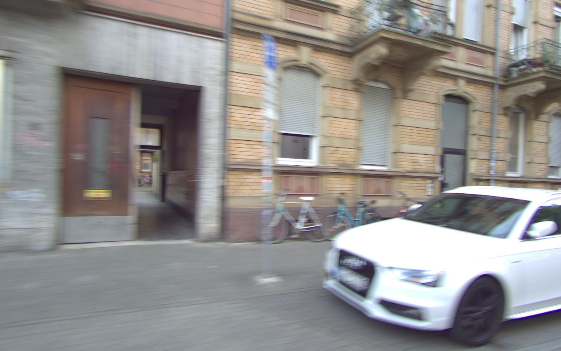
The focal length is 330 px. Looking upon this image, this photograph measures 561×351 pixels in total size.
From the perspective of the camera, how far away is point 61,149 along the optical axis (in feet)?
18.8

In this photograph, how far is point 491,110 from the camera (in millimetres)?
10102

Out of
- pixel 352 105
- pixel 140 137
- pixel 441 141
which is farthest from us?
pixel 140 137

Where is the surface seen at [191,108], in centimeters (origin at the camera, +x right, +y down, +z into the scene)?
(-212, -155, 781)

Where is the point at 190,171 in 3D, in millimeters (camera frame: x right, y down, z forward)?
(-2192, -81, 7886)

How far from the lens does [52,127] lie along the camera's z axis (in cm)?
548

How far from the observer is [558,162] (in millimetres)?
12144

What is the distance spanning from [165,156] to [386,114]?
1039 cm

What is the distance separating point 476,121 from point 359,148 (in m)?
4.23

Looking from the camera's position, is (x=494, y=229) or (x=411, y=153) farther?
(x=411, y=153)

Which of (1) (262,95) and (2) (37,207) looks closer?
(1) (262,95)

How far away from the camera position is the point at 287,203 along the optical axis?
7027mm

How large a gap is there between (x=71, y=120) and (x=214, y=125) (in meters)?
2.59

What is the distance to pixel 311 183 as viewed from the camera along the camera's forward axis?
25.2 feet

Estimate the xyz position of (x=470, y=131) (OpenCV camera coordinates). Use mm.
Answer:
(5593, -1248, 9901)

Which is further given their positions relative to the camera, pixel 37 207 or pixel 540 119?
pixel 540 119

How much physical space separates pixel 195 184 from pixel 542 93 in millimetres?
11257

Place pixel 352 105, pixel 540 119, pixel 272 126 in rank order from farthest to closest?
pixel 540 119, pixel 352 105, pixel 272 126

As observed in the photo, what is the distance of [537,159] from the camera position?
1128 cm

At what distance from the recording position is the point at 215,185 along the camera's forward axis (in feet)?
21.8

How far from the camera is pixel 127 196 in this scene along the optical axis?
6.29 meters

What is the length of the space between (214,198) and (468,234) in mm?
4539

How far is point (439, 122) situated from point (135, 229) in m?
8.36
